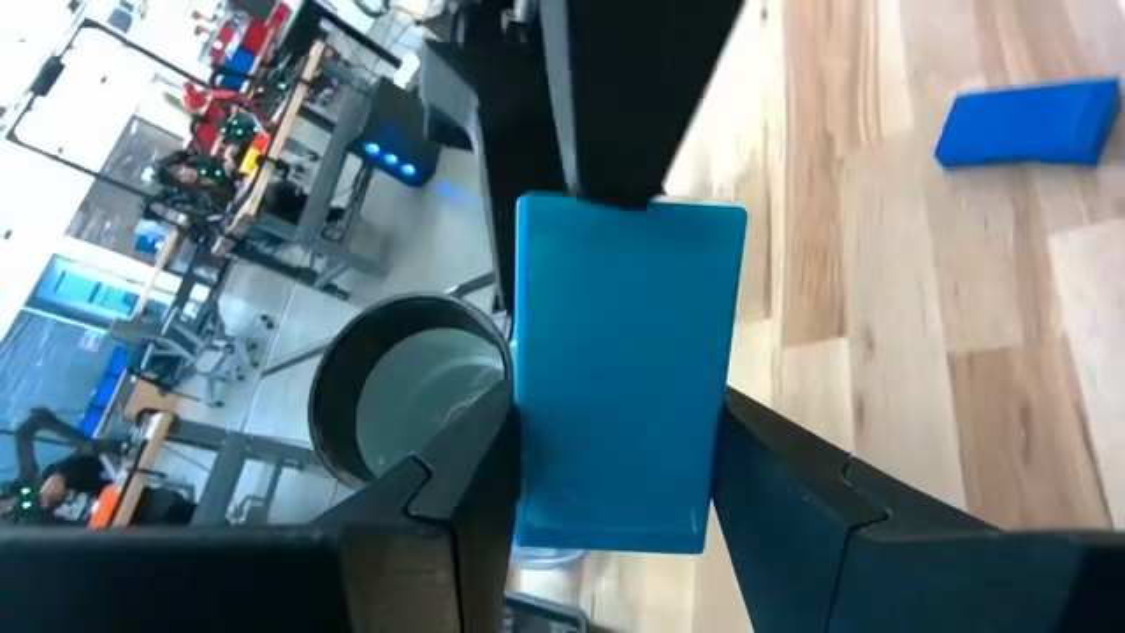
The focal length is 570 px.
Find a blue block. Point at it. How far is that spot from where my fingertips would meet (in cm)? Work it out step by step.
Where the fingertips would meet: pixel (618, 421), depth ≈ 11.0 cm
Blue block: pixel (1041, 123), depth ≈ 25.0 cm
Ahead = object depth - fingertip depth = 25.0 - 11.0 = 14.0 cm
Right of the fingertips ≈ 20.1 cm
Down from the fingertips ≈ -10.7 cm
Distance = sqrt(ahead^2 + right^2 + down^2) = sqrt(14.0^2 + 20.1^2 + (-10.7)^2) = 26.7 cm
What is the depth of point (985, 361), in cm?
24.8
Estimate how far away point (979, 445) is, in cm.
23.9
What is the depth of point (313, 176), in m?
3.173
